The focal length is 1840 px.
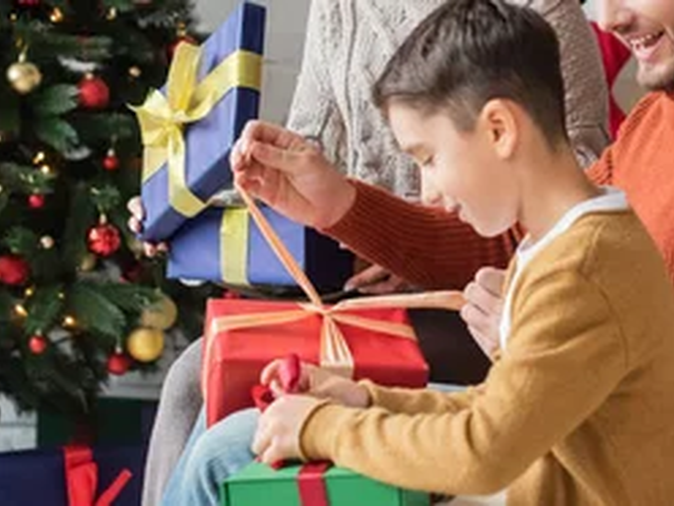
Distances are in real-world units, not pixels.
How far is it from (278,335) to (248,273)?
473 mm

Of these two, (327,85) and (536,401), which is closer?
(536,401)

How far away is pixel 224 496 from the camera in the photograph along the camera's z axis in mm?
1421

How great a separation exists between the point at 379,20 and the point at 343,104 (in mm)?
129

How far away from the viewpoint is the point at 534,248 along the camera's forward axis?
1432 millimetres

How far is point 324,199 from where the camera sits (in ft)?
6.48

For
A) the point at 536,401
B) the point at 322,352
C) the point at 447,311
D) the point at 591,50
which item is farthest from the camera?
the point at 591,50

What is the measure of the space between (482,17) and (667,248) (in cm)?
32

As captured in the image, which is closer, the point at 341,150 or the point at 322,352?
the point at 322,352

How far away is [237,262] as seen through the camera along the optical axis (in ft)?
7.07

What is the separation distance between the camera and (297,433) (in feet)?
4.76

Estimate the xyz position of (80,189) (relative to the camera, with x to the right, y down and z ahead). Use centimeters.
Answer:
(-42, -10, 306)

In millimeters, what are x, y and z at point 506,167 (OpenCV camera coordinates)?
(135, -68, 1454)

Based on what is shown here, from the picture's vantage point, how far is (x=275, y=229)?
211cm

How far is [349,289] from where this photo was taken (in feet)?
7.14

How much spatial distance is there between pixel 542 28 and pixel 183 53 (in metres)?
0.62

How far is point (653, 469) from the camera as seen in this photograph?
1418mm

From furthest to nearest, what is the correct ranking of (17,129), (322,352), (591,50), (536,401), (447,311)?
(17,129) > (591,50) > (447,311) > (322,352) > (536,401)

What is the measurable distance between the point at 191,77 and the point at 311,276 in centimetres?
32

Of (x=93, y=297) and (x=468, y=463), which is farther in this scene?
(x=93, y=297)

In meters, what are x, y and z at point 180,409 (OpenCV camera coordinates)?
(-0.17, 0.17, 2.01)

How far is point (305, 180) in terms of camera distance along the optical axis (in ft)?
6.33

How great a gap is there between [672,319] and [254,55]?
619 mm
